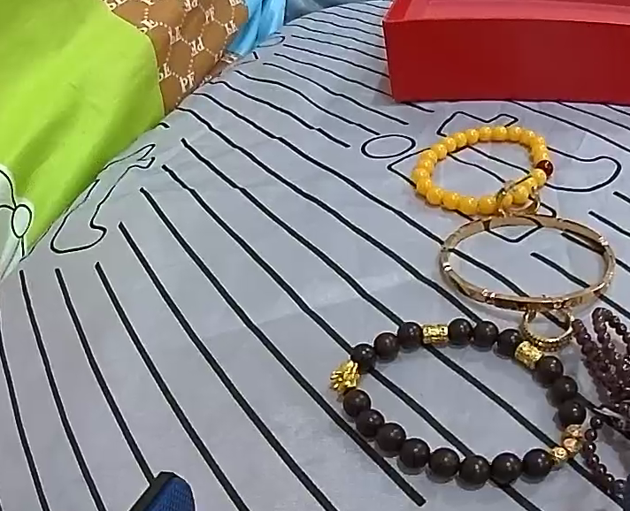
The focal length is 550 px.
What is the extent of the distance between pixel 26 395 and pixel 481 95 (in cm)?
26.6

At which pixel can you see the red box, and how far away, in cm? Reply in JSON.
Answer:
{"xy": [590, 45], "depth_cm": 24.5}

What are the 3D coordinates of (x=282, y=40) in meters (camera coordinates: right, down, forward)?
(-0.032, -0.185, 0.444)

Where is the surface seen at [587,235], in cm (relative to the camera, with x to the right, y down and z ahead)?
(10.2, -0.9, 18.7)

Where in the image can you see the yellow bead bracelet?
[480, 171]

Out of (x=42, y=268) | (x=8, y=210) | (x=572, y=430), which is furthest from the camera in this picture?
(x=8, y=210)

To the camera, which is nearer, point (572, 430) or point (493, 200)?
point (572, 430)

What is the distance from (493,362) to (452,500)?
48mm

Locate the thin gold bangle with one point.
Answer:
(528,264)

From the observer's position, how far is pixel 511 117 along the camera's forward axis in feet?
0.872

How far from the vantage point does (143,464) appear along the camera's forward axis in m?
0.153

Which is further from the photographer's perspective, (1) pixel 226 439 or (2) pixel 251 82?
(2) pixel 251 82

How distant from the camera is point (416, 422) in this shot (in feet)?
0.479

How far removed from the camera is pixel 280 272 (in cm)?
20.6

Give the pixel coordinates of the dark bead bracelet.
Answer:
[457,399]

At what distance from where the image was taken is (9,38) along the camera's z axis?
28.7cm

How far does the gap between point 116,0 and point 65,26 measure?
4.8 cm

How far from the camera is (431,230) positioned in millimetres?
208

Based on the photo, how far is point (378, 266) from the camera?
0.648 feet

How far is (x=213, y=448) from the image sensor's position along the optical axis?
0.153 metres

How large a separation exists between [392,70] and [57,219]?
203mm

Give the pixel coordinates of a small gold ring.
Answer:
(548, 328)
